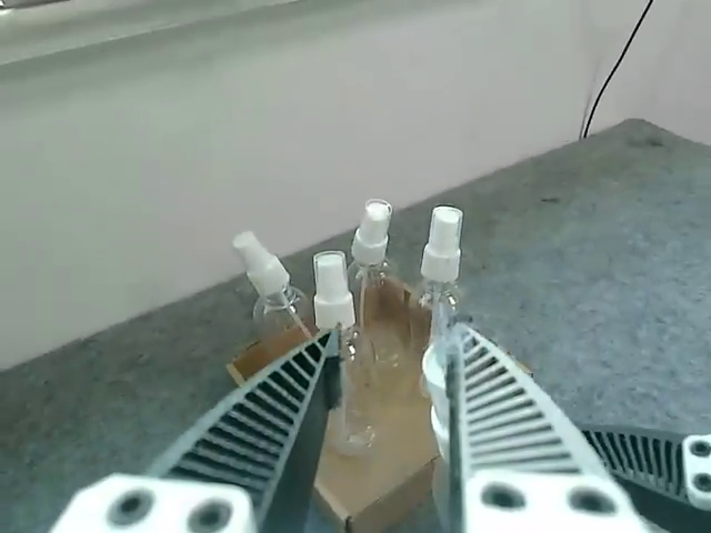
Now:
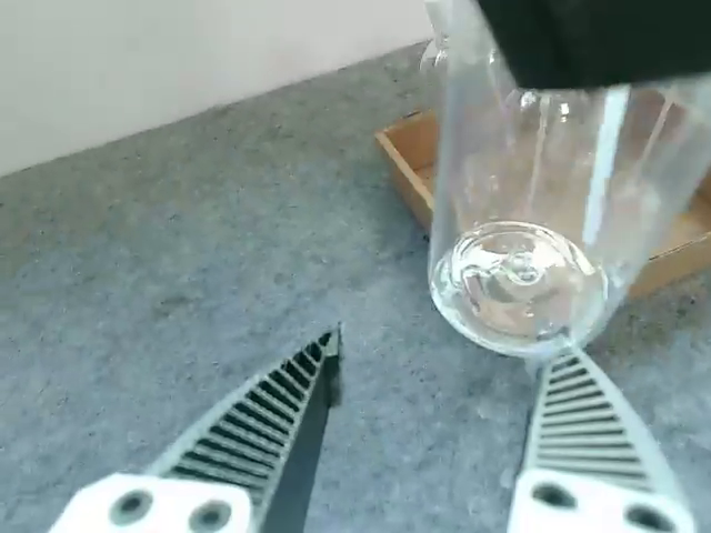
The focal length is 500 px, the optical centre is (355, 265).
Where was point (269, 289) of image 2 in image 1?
hidden
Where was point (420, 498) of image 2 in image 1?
out of view
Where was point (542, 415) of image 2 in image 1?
on the gripper
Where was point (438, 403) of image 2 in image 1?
out of view
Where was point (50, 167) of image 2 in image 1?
out of view
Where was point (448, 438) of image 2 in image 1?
out of view
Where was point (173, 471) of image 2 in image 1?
on the gripper
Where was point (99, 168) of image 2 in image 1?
out of view
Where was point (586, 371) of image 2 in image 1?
on the gripper
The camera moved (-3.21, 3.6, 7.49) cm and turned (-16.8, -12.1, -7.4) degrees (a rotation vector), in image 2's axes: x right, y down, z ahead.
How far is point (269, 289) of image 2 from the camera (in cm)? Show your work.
In image 1: hidden, so can't triangulate
Depth by eye ≈ 30.7 cm
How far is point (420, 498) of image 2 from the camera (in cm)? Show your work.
In image 1: out of view, so can't triangulate
Depth by eye ≈ 21.8 cm
